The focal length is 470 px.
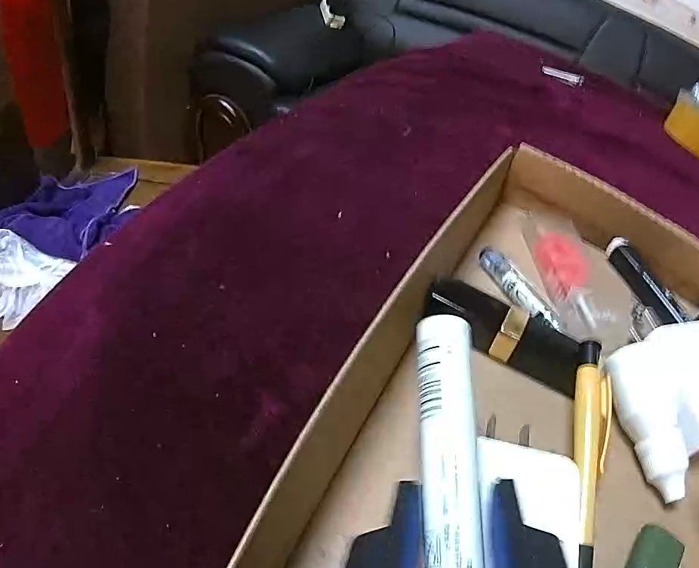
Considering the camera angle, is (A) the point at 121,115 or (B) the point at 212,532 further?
(A) the point at 121,115

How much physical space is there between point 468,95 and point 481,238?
0.703 ft

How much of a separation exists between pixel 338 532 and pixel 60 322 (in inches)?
5.62

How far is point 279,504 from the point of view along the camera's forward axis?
0.351 feet

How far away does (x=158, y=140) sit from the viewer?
122.3cm

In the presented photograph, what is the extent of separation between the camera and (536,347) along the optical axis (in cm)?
17.3

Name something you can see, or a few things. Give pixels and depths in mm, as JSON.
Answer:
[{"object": "cardboard box", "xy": [334, 396], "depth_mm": 127}, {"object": "long white tube", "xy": [448, 534], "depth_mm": 95}, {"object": "black flat case", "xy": [531, 338], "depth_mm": 174}, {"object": "maroon tablecloth", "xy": [146, 360], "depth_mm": 163}]

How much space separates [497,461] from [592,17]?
5.143ft

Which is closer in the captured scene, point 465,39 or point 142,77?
point 465,39

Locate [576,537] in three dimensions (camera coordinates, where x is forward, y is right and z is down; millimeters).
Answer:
(108, 65, 73)

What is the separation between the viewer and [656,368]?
6.21 inches

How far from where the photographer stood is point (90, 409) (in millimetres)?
146

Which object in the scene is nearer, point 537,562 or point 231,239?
point 537,562

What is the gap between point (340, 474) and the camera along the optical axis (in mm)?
143

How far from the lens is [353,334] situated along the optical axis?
0.604 feet

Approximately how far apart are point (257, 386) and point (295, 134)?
184mm

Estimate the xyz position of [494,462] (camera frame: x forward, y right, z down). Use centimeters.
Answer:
(12.1, 4.1, 5.1)

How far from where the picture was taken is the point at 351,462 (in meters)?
0.147
